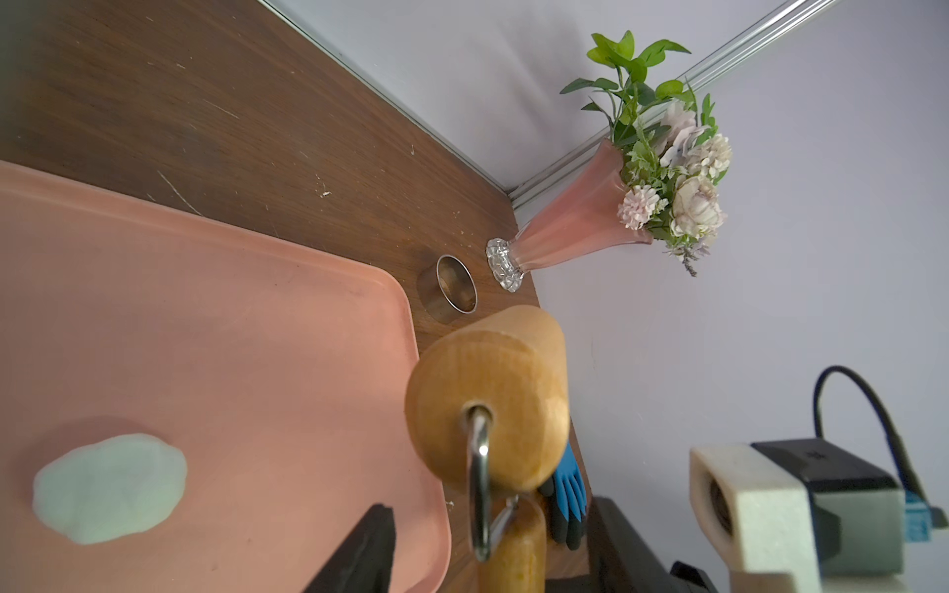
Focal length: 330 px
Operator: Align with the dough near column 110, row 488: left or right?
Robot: left
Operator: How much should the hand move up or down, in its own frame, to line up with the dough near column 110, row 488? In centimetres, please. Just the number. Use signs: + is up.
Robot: -4.9
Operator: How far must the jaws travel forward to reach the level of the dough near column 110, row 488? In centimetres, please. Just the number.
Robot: 3.9
